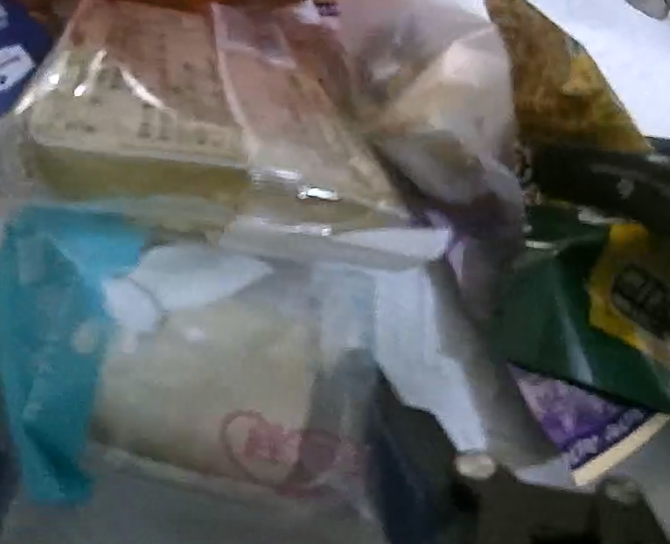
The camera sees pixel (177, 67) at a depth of 130 millimeters.
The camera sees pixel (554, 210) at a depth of 169 millimeters.
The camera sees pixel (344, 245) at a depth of 113 millimeters.
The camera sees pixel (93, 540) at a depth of 98 millimeters.
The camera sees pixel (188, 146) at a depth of 108 millimeters.
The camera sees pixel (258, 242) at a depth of 107 millimeters.
